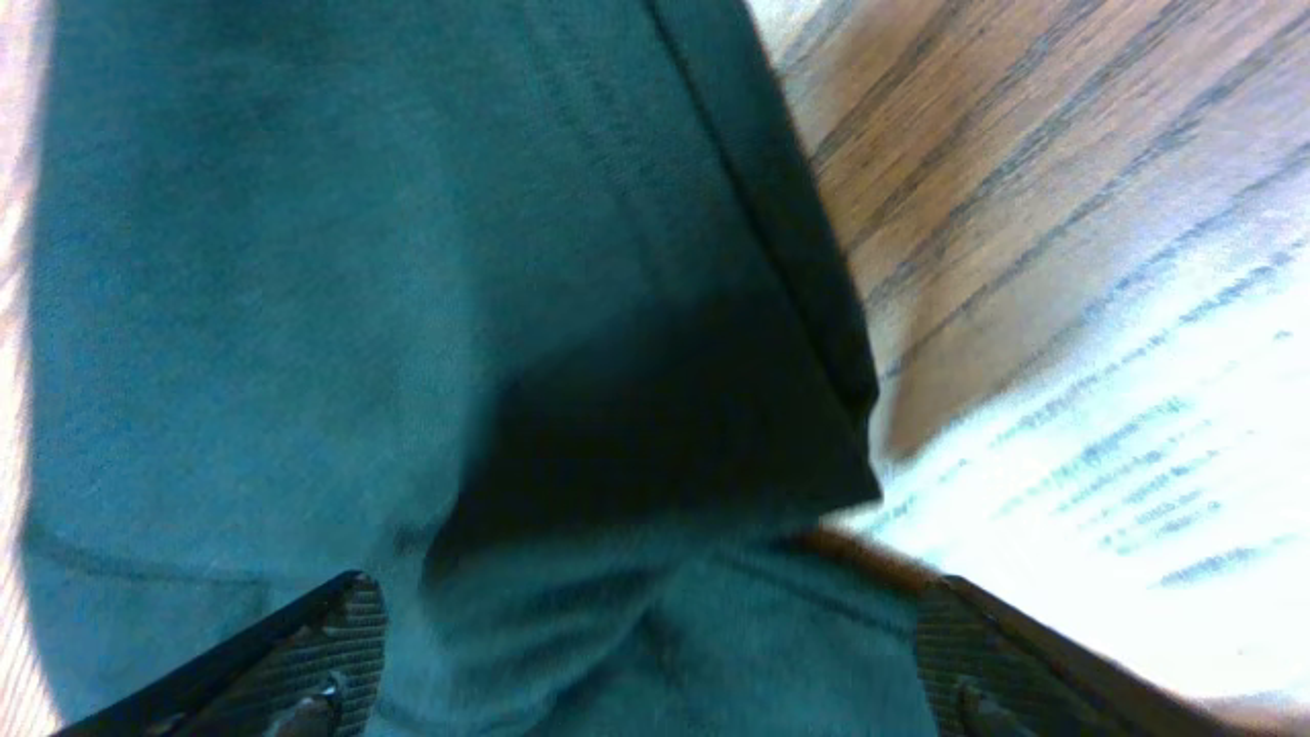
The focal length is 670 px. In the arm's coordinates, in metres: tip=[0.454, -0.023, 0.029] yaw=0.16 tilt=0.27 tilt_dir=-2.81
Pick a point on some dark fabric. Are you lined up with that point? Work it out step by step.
Dark fabric: pixel (453, 344)
Spot straight below the gripper: (683, 513)
Error right in the image: about -0.044 m
Error up in the image: about 0.024 m
Image right, in the arm's axes = (cos(yaw), sin(yaw)) = (cos(0.16), sin(0.16)) = (0.987, 0.159)
Image up, in the arm's axes = (-sin(yaw), cos(yaw)) = (-0.159, 0.987)
Move = error right * image right + error up * image up = -0.044 * (0.987, 0.159) + 0.024 * (-0.159, 0.987) = (-0.047, 0.017) m
Goal = tip + move = (0.454, -0.023) + (-0.047, 0.017) = (0.407, -0.006) m
Length of the move = sqrt((-0.047)^2 + 0.017^2) = 0.050 m
Lined up (within 0.02 m)? 0.050 >= 0.02, so no
